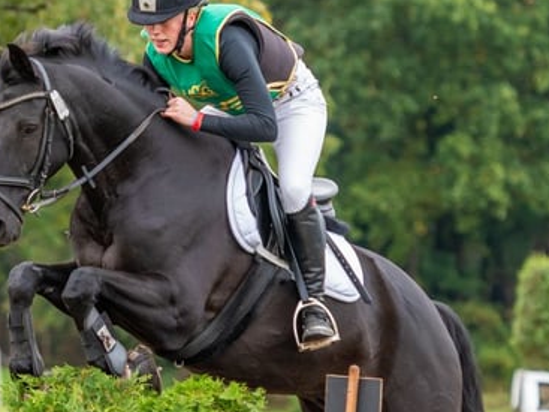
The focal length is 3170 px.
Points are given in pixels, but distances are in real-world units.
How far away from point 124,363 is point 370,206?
53.6m

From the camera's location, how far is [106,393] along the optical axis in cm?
1120

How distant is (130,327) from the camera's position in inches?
484

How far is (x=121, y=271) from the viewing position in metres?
12.4

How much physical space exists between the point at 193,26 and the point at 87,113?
22.0 inches

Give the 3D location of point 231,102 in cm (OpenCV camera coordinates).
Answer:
(-18, -42, 1296)

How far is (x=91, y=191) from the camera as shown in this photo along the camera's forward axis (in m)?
12.7

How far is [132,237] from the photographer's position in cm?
1241

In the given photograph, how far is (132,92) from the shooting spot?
12822 mm

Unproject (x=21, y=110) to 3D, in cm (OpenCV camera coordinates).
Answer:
(-96, -37, 1205)

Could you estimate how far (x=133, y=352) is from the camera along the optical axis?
39.3 ft

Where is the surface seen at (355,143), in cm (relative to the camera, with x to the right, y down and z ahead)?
(172, -133, 6732)

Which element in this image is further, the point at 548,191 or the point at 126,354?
the point at 548,191

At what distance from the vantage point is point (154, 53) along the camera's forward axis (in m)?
13.3

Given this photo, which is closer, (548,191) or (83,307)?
(83,307)

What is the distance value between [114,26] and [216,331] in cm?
1757

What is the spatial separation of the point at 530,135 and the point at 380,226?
12.3 feet

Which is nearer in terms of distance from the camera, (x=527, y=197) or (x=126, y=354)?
(x=126, y=354)

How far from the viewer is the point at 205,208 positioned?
501 inches

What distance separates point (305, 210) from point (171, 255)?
86 centimetres

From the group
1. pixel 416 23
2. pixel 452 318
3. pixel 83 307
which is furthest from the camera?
pixel 416 23

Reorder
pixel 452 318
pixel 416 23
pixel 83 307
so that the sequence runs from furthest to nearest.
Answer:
pixel 416 23 → pixel 452 318 → pixel 83 307

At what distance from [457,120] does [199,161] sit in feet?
173
